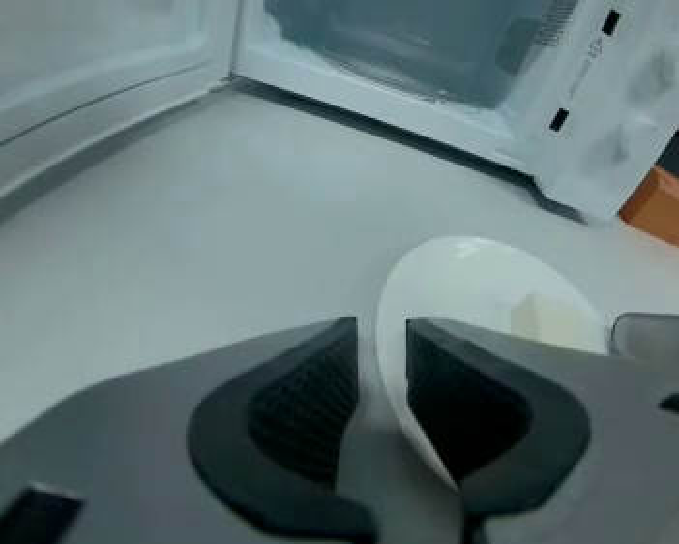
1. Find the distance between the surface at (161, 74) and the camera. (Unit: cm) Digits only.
16.5
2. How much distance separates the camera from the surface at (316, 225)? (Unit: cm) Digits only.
17.5
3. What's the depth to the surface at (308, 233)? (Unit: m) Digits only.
0.169
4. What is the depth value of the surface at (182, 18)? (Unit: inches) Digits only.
6.0
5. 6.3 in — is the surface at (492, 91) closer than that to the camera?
No.
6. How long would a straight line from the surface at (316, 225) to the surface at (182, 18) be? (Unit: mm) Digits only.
185
